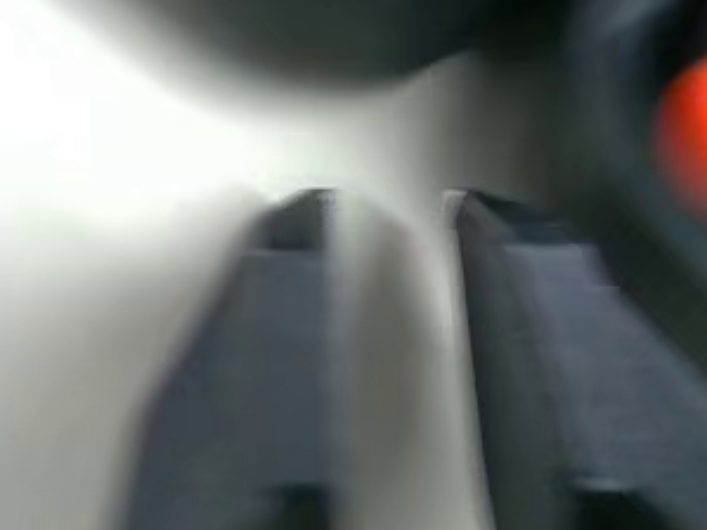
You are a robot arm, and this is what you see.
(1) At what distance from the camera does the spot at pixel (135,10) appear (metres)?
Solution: approx. 0.117 metres
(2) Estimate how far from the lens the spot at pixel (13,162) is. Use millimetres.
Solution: approx. 105 millimetres
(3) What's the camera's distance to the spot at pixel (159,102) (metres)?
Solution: approx. 0.113 metres
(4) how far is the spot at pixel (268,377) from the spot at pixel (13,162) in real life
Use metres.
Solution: approx. 0.053 metres
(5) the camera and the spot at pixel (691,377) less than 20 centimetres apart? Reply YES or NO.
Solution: YES
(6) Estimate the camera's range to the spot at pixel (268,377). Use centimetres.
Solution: approx. 6.9 centimetres
